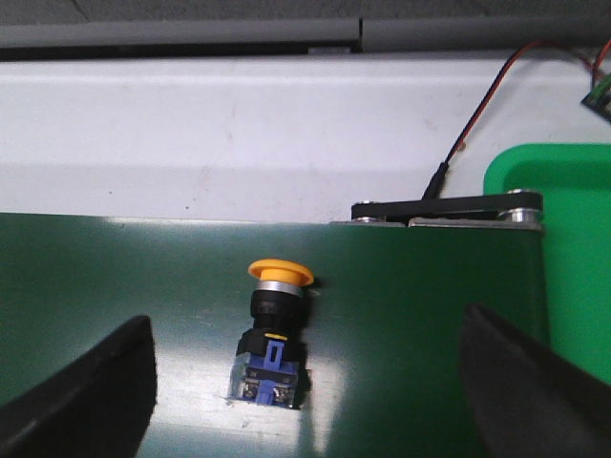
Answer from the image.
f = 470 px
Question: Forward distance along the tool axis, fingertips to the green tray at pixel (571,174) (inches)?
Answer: 9.2

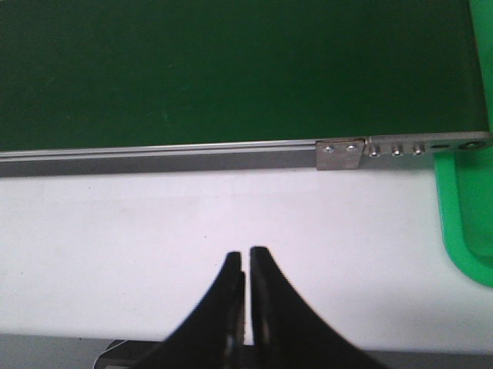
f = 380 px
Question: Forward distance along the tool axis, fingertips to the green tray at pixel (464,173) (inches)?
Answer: 7.4

